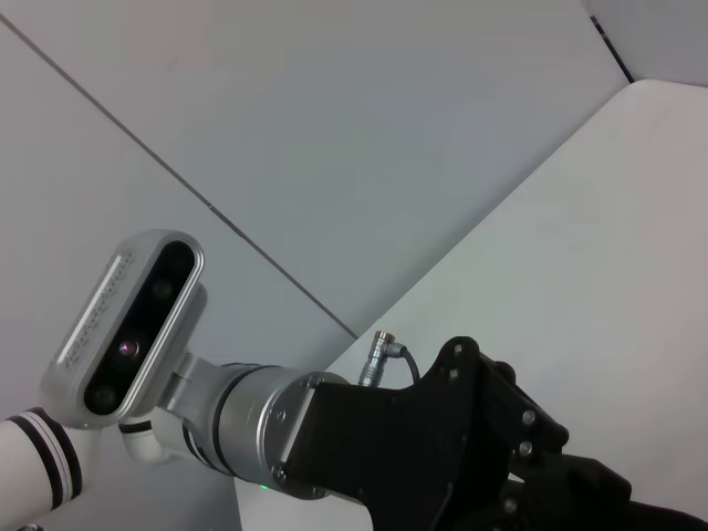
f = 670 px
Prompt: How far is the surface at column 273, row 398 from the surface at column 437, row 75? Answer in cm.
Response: 50.8 centimetres

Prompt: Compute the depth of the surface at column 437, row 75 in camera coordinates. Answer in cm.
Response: 65.8 centimetres

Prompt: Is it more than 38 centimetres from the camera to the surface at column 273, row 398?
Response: no

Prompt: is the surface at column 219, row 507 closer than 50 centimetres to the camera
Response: no

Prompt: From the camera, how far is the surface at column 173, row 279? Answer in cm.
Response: 21.8 centimetres

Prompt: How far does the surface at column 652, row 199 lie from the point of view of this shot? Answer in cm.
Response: 56.4 centimetres

